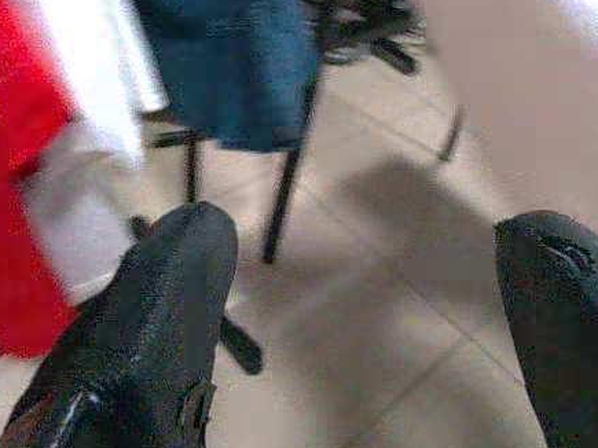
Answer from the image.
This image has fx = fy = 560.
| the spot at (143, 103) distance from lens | 0.419 m |
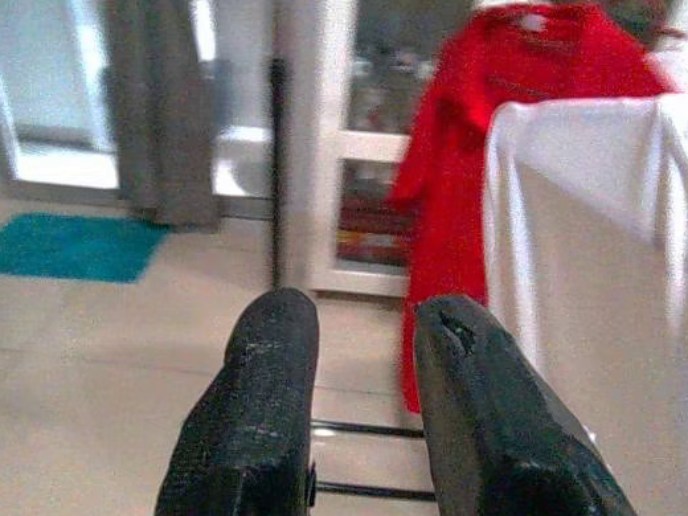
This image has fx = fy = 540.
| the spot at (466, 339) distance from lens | 0.077 m |
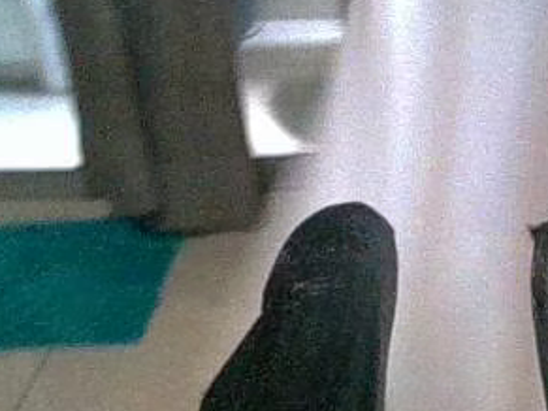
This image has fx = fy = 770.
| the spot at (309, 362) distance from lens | 0.068 m |
